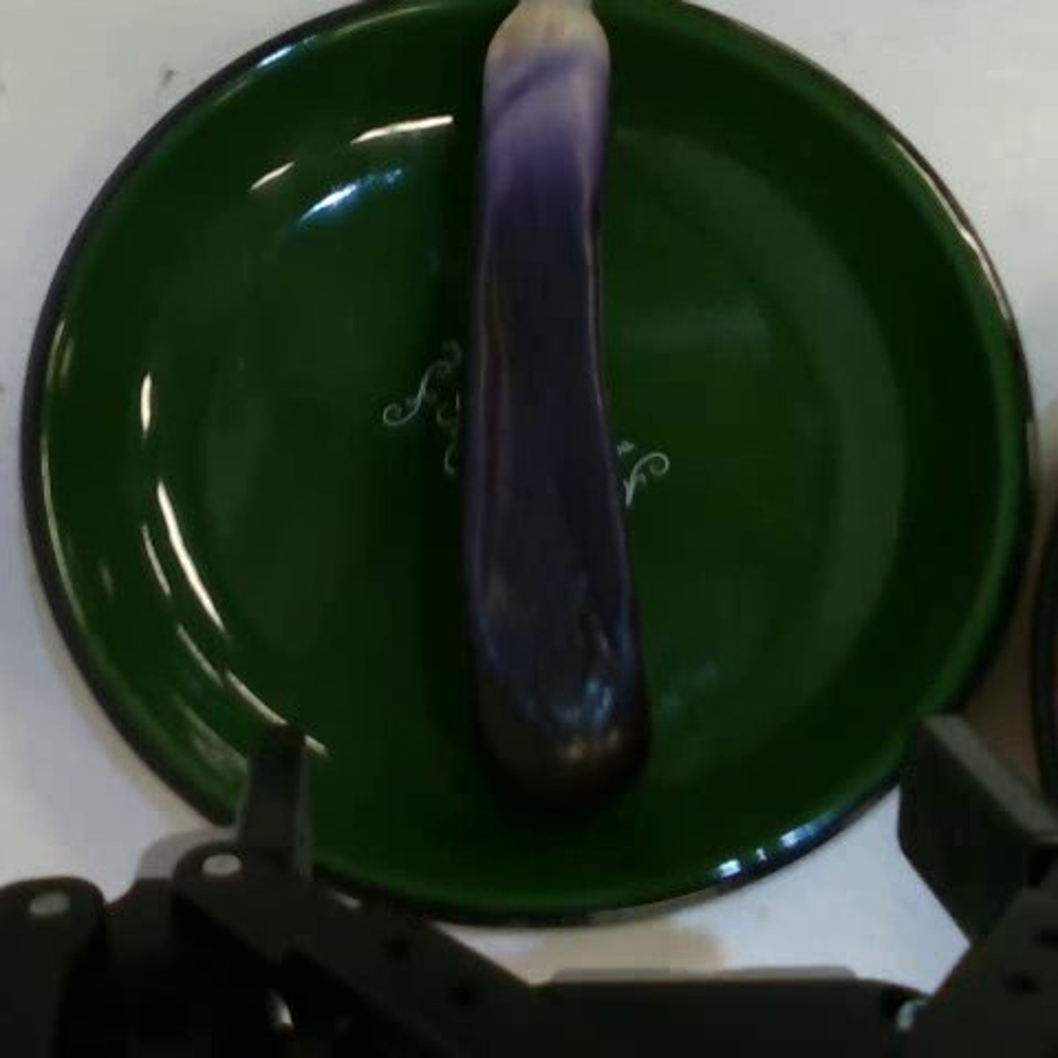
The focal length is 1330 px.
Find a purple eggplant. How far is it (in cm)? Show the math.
Position in the image: (545, 488)
Edge pixels: (464, 405), (605, 397)
Size in the image = sqrt((605 - 464)^2 + (405 - 397)^2) = 141 px
Physical size: about 3.2 cm
Distance from the camera = focal length * physical size / size in the image = 1330 * 3.2 / 141 = 30.2 cm
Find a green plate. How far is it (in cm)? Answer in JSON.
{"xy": [245, 508], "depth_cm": 32.5}
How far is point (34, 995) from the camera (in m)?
0.108
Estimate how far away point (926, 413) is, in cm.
31.2
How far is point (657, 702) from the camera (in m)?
0.306
